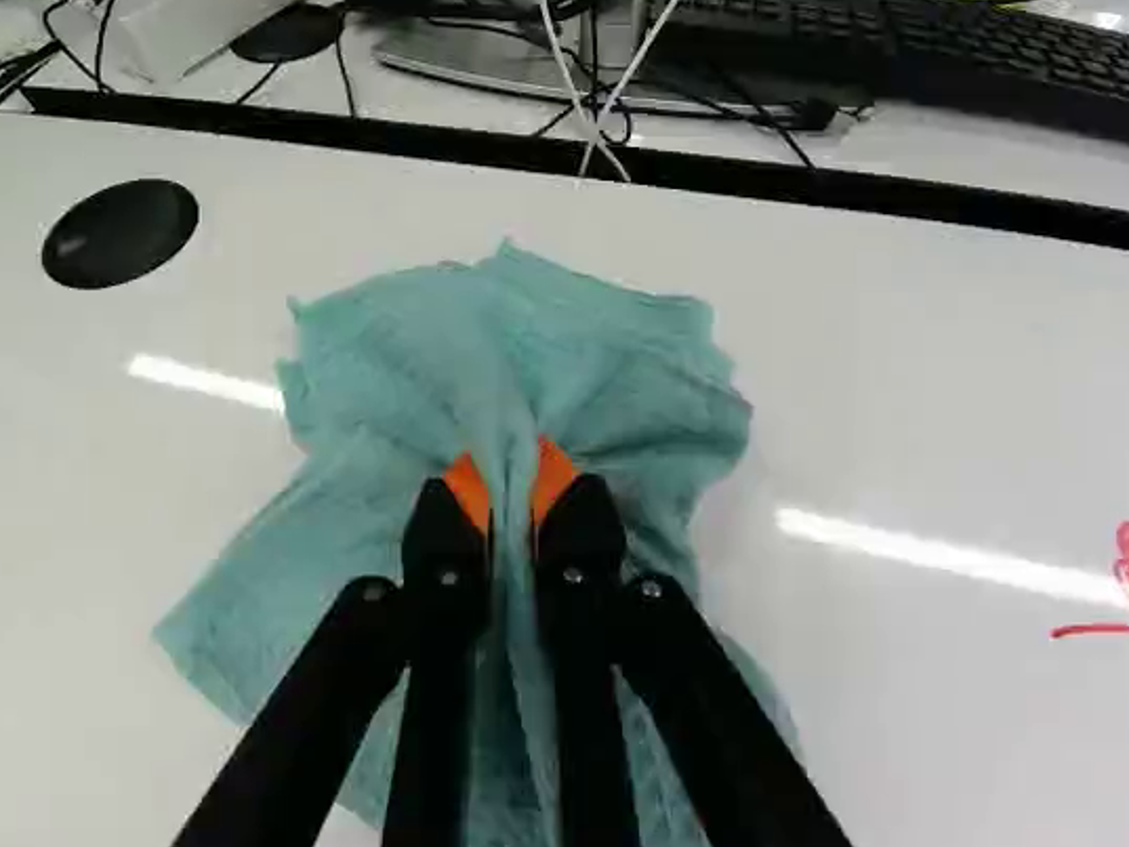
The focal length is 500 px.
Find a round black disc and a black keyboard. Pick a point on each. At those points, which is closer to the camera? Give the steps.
Round black disc: pixel (299, 32), depth ≈ 38.9 cm
Black keyboard: pixel (896, 43), depth ≈ 30.2 cm
Depths: 30.2 < 38.9
Closer: black keyboard
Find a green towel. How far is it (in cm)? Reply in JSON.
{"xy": [425, 366], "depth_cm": 18.9}
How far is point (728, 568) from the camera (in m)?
0.187
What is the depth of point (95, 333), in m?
0.258
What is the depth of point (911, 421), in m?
0.214
